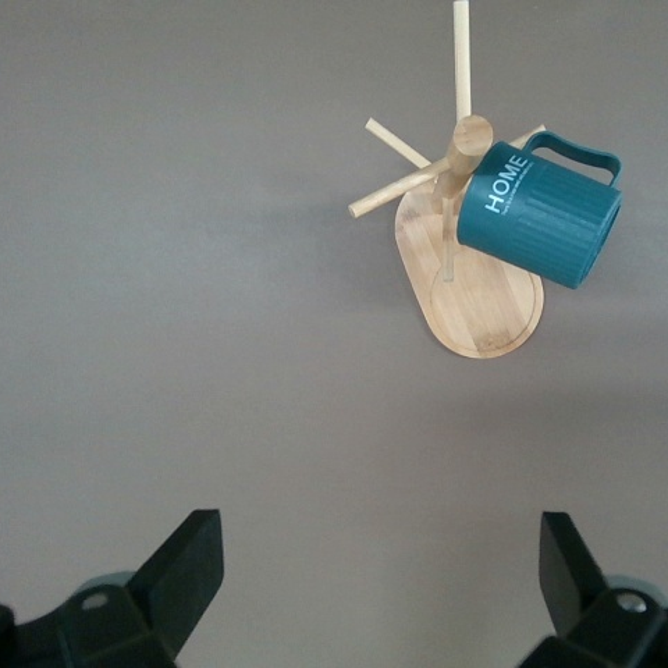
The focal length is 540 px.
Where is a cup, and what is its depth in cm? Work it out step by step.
Pixel: (532, 212)
Edges: (475, 173), (610, 229)
Apparent span = √((610 − 475)² + (229 − 173)²) = 146 px
Real span ≈ 9.9 cm
Depth = focal length × real span / apparent span = 540 × 9.9 / 146 = 36.6 cm
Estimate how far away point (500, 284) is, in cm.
61.4
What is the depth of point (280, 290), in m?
0.618
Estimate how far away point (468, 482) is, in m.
0.649
